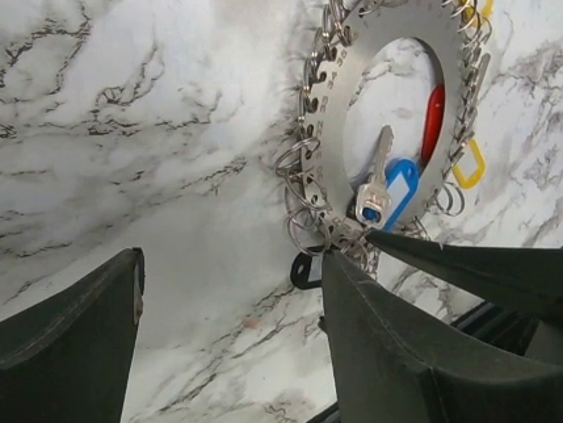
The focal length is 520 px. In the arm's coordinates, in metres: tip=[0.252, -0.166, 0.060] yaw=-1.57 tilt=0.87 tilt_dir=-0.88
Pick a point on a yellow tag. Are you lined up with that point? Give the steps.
Yellow tag: pixel (466, 181)
Going straight down, the gripper lands at: (143, 212)
Gap right in the picture ≈ 0.249 m
Gap up in the picture ≈ -0.049 m, ignoring height (the point only appears above the landing spot because of the viewpoint)
Picture right, in the arm's axes = (cos(yaw), sin(yaw)) = (cos(-1.57), sin(-1.57)) = (0.001, -1.000)
Picture up, in the arm's axes = (-sin(yaw), cos(yaw)) = (1.000, 0.001)
Move = gap right × picture right + gap up × picture up = 0.249 × (0.001, -1.000) + (-0.049) × (1.000, 0.001) = (-0.049, -0.249) m
New position = tip + move = (0.252, -0.166) + (-0.049, -0.249) = (0.203, -0.415) m
Distance to move = √((-0.049)² + (-0.249)²) = 0.254 m
Lined up (within 0.02 m)? 0.254 ≥ 0.02, so no
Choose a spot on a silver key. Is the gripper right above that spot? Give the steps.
Silver key: pixel (373, 202)
Going straight down, the gripper lands at: (143, 212)
Gap right in the picture ≈ 0.124 m
Gap up in the picture ≈ -0.027 m
Picture right, in the arm's axes = (cos(yaw), sin(yaw)) = (cos(-1.57), sin(-1.57)) = (0.001, -1.000)
Picture up, in the arm's axes = (-sin(yaw), cos(yaw)) = (1.000, 0.001)
Move = gap right × picture right + gap up × picture up = 0.124 × (0.001, -1.000) + (-0.027) × (1.000, 0.001) = (-0.027, -0.124) m
New position = tip + move = (0.252, -0.166) + (-0.027, -0.124) = (0.225, -0.290) m
Distance to move = √((-0.027)² + (-0.124)²) = 0.127 m
Lined up (within 0.02 m)? 0.127 ≥ 0.02, so no
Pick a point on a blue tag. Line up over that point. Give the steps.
Blue tag: pixel (402, 175)
Going straight down, the gripper lands at: (143, 212)
Gap right in the picture ≈ 0.153 m
Gap up in the picture ≈ -0.020 m, ignoring height (the point only appears above the landing spot because of the viewpoint)
Picture right, in the arm's axes = (cos(yaw), sin(yaw)) = (cos(-1.57), sin(-1.57)) = (0.001, -1.000)
Picture up, in the arm's axes = (-sin(yaw), cos(yaw)) = (1.000, 0.001)
Move = gap right × picture right + gap up × picture up = 0.153 × (0.001, -1.000) + (-0.020) × (1.000, 0.001) = (-0.020, -0.153) m
New position = tip + move = (0.252, -0.166) + (-0.020, -0.153) = (0.232, -0.319) m
Distance to move = √((-0.020)² + (-0.153)²) = 0.154 m
Lined up before the move (within 0.02 m)? 0.154 ≥ 0.02, so no
